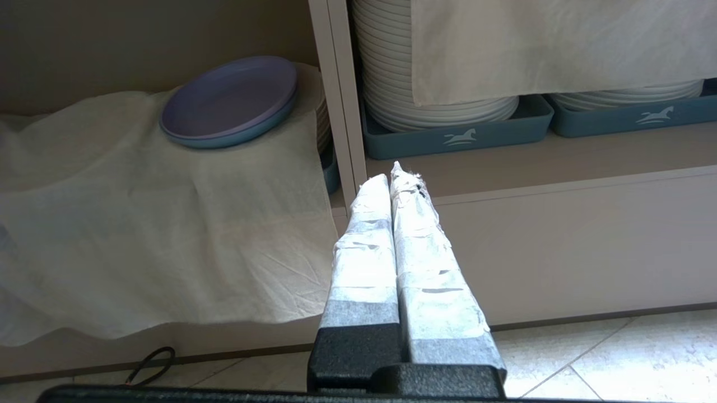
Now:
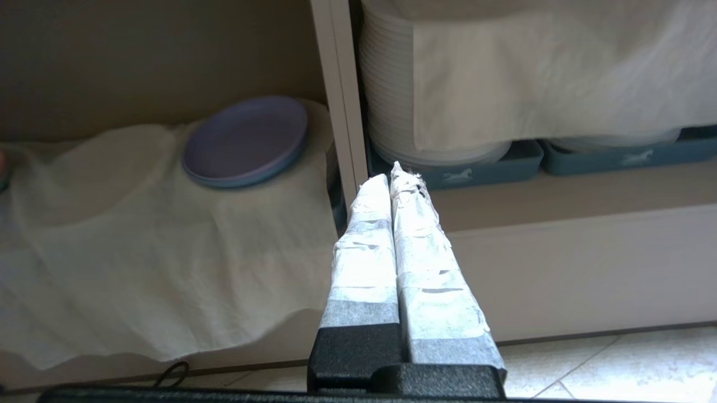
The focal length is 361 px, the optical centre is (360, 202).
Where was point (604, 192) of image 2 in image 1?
[620, 153]
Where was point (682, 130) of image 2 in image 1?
[705, 83]
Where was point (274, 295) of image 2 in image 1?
[260, 267]
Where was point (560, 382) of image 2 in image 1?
[570, 366]
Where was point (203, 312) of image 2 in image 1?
[183, 287]
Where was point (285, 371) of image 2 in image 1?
[279, 358]
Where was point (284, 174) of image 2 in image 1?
[270, 133]
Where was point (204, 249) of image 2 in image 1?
[184, 216]
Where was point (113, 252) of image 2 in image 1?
[84, 219]
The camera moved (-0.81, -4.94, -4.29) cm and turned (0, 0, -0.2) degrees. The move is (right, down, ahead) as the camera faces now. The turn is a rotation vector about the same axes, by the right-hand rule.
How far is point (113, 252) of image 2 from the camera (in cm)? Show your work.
In image 1: (84, 219)
Lens distortion: small
Corrected for the turn = (84, 219) rotated by (0, 0, 0.2) degrees = (84, 218)
Disparity in y = 218 − 252 = -34 px
Pixels from centre = 218 − 202 = 16 px
Depth = (focal length × move down − pixels from centre × move ahead) / disparity = (361 × (-4.94) − 16 × (-4.29)) / (-34) = (-1783.34 − (-68.64)) / (-34) = -1714.7 / (-34) = 50.4 cm
